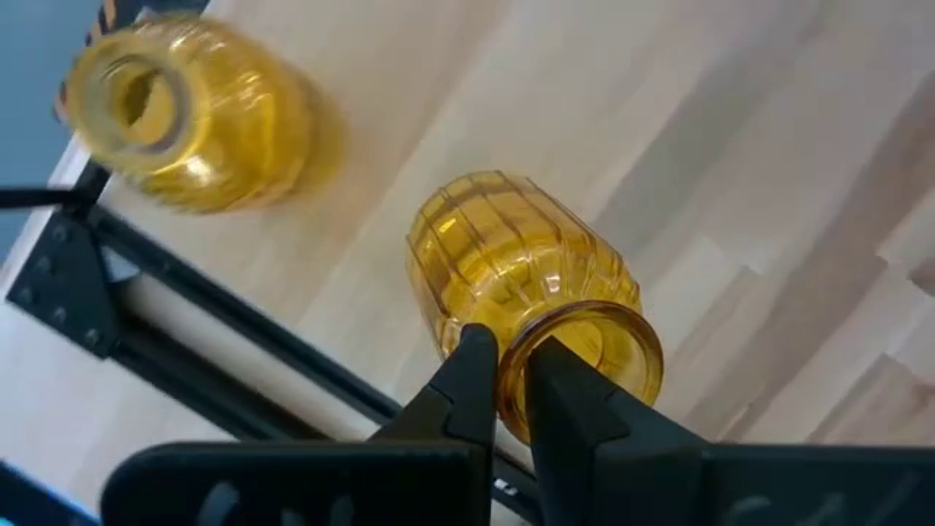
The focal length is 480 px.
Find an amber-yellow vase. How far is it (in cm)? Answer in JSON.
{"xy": [514, 271], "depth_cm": 10.9}
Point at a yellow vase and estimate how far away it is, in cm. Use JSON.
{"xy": [196, 111], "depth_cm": 12.7}
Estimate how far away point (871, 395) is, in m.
0.280
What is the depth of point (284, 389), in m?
0.279
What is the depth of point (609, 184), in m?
0.220
